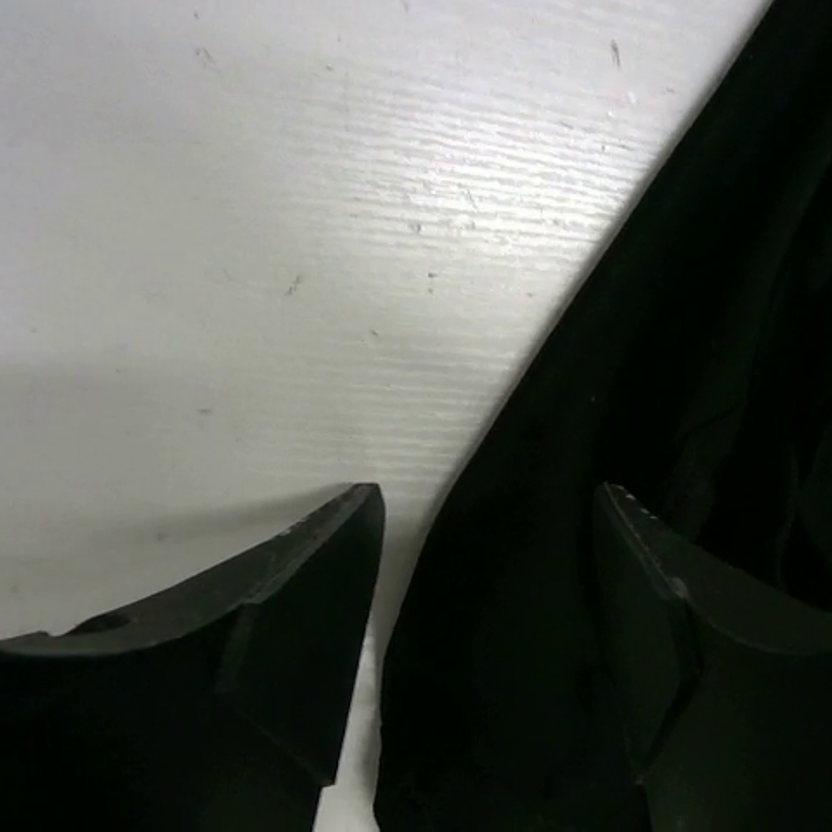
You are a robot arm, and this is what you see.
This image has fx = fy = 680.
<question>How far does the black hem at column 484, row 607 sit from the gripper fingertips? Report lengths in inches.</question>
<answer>Roughly 1.2 inches</answer>
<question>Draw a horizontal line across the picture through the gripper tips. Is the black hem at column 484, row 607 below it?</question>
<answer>Yes</answer>
